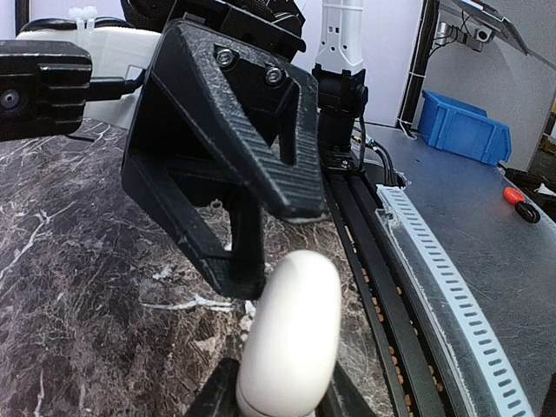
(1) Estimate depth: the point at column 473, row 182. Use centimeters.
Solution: 49.0cm.
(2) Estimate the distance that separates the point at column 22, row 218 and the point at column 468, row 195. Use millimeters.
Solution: 656mm.
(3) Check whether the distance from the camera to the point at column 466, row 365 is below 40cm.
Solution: Yes.
